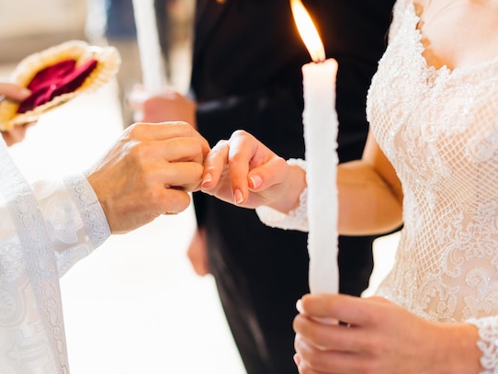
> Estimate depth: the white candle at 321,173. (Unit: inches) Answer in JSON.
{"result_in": 32.0}
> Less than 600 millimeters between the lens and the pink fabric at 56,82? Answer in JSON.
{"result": false}
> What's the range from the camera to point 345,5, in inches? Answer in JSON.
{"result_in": 60.1}
